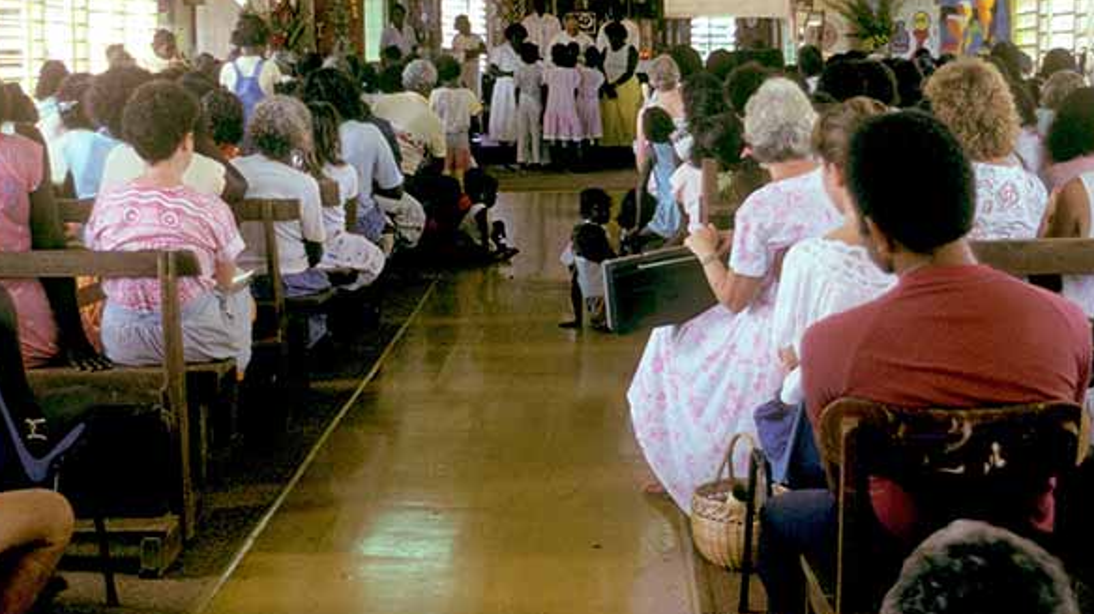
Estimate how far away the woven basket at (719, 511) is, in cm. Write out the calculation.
Endpoints: (737, 434), (730, 571)
Physical span ~ 34.4 cm
Span in pixels = sqrt((737 - 730)**2 + (571 - 434)**2) = 137 px
Focal length ~ 1450 px
Distance from the camera = focal length * physical span / span in pixels = 1450 * 34.4 / 137 = 364.1 cm
